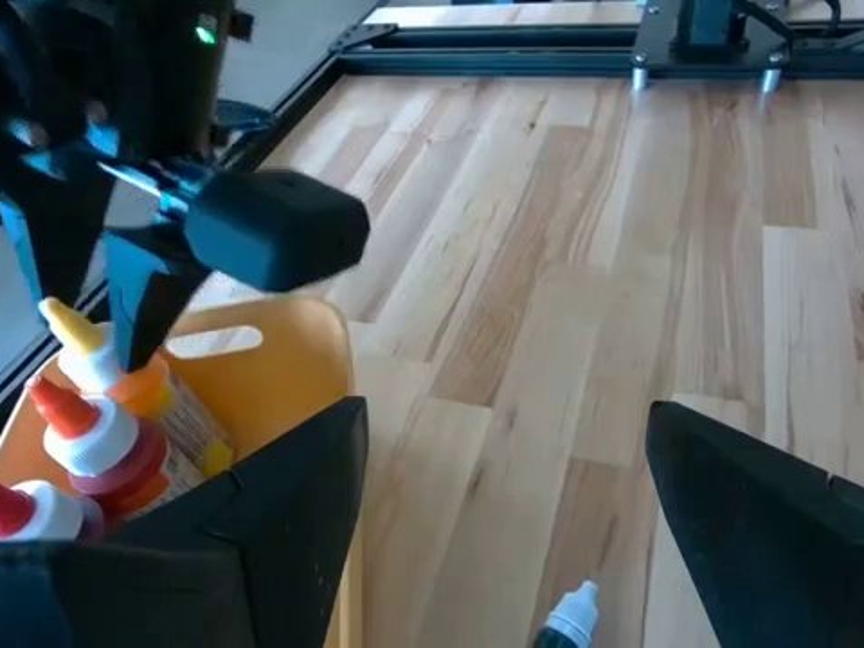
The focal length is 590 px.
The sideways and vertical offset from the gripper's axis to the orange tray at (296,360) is 95 millimetres to the left and 56 millimetres down.
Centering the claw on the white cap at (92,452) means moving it 147 millimetres to the left and 59 millimetres down.
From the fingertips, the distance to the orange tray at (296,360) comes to 201 millimetres.
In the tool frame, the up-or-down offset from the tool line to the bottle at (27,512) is 65 millimetres down.
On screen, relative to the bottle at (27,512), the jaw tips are higher.
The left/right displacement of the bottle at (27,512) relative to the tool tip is 154 millimetres to the left.
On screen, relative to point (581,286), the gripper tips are lower.
